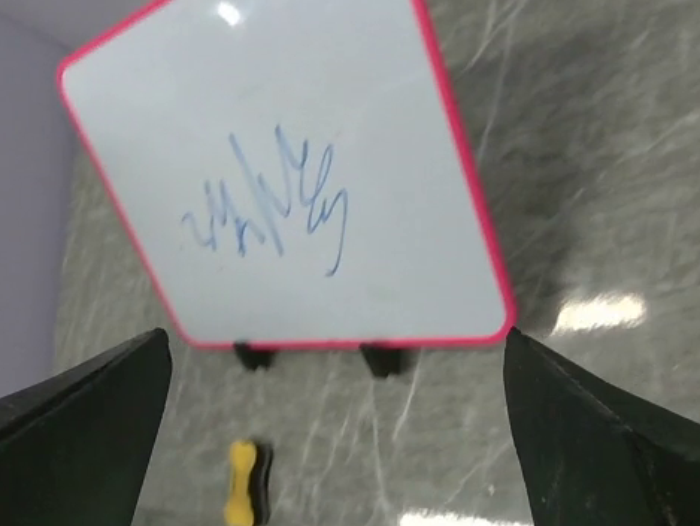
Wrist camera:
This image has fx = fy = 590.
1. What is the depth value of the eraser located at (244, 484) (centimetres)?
~50.6 centimetres
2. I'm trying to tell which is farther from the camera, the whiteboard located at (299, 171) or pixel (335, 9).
the whiteboard located at (299, 171)
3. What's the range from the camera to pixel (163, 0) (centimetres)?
~39.8 centimetres
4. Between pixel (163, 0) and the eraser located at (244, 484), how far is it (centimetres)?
~38.7 centimetres
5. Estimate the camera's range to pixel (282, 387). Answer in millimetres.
~525 millimetres
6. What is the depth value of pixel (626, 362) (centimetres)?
~34.3 centimetres
